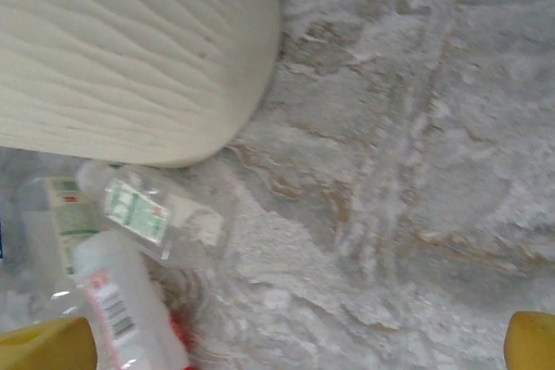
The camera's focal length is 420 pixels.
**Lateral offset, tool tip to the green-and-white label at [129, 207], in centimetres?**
Compared with the fingertips, the green-and-white label at [129, 207] sits off to the side by 13.1 centimetres to the left.

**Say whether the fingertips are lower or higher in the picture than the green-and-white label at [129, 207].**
In the picture, the fingertips appear lower than the green-and-white label at [129, 207].

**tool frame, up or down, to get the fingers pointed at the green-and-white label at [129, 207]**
For pointing at the green-and-white label at [129, 207], the required vertical shift in the gripper frame is down.

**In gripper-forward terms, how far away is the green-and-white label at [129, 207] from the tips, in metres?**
The gripper's remaining advance to be level with the green-and-white label at [129, 207] is 0.220 metres.

